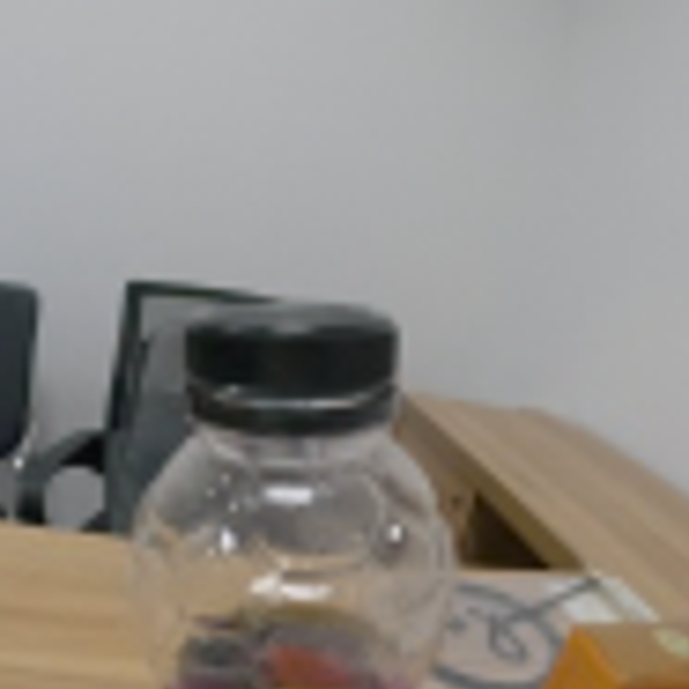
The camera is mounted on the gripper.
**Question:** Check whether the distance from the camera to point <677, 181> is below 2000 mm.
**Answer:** yes

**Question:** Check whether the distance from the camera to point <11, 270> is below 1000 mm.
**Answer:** no

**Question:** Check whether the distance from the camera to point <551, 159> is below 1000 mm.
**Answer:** no

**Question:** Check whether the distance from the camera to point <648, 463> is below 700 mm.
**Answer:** no

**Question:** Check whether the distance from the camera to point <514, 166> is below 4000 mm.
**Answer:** yes

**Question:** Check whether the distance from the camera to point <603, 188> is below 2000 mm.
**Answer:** yes

